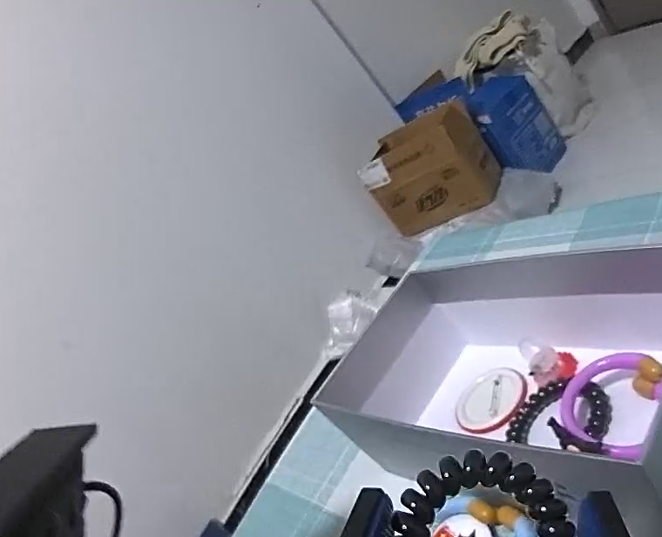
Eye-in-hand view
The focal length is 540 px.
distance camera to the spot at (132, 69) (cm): 107.0
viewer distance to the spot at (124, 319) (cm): 102.5
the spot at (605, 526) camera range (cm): 7.9
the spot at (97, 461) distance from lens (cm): 94.5
